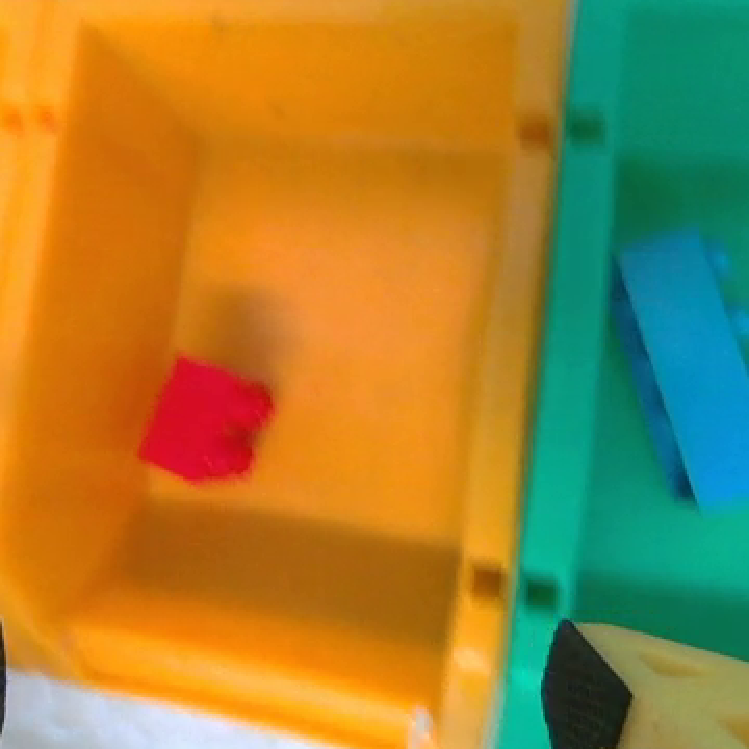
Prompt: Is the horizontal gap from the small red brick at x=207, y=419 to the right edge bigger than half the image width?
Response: yes

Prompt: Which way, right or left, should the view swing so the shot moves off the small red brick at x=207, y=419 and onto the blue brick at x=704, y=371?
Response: right

